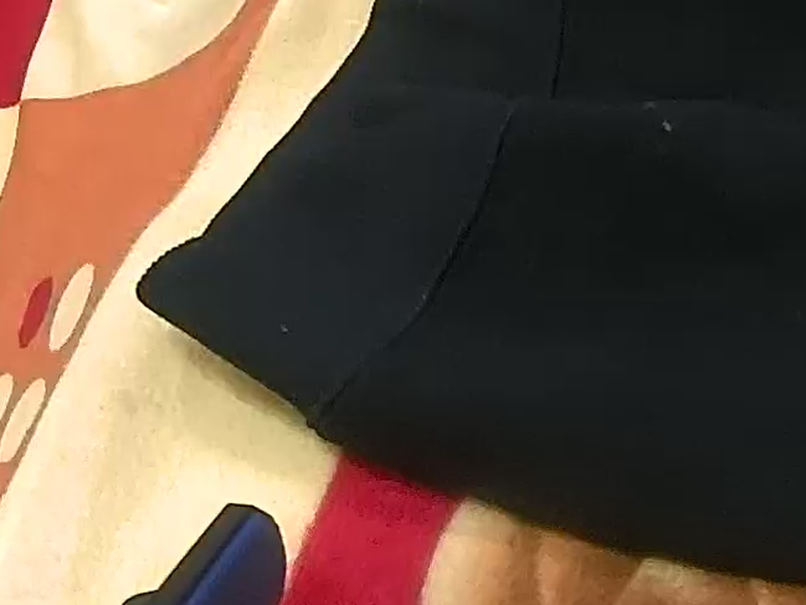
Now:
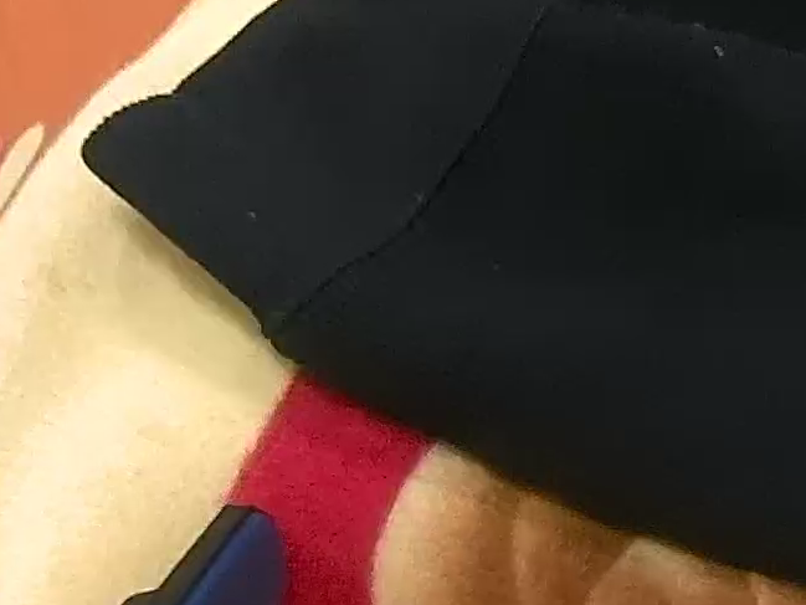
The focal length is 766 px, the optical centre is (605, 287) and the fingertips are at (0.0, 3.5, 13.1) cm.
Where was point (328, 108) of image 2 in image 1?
[337, 228]
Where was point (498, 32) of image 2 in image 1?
[474, 138]
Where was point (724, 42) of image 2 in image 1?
[674, 114]
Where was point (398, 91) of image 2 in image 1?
[394, 204]
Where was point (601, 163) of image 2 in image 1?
[578, 239]
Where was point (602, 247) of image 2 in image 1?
[588, 313]
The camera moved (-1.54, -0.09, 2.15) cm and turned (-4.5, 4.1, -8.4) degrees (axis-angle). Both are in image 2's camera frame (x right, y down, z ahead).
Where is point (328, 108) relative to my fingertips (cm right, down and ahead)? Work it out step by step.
Match in image 1: (337, 228)
Lens distortion: too large to triangulate
Depth by eye ~ 13.8 cm
Right of the camera ~ -5.3 cm
Down from the camera ~ -3.4 cm
Offset = (right, down, depth) - fingertips = (-5.3, -3.4, 13.8) - (0.0, 3.5, 13.1) = (-5.3, -6.9, 0.7) cm
Is that point where the fingertips would close? no
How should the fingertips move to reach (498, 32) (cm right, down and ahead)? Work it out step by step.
Match in image 1: (474, 138)
Lens distortion: small
Without the rotation = (474, 138) rotated by (4.5, -4.1, 8.4) degrees = (442, 50)
Disparity in x = 442 - 498 = -56 px
Pixels from centre = 442 - 605 = -163 px
Depth = (focal length * move right - pixels from centre * move ahead) / disparity = (766 * (-1.54) - (-163) * 2.15) / (-56) = (-1179.64 - (-350.45)) / (-56) = -829.19 / (-56) = 14.8 cm
Right of the camera ~ -2.2 cm
Down from the camera ~ -5.2 cm
Offset = (right, down, depth) - fingertips = (-2.2, -5.2, 14.8) - (0.0, 3.5, 13.1) = (-2.2, -8.7, 1.7) cm
Is that point where the fingertips would close? no
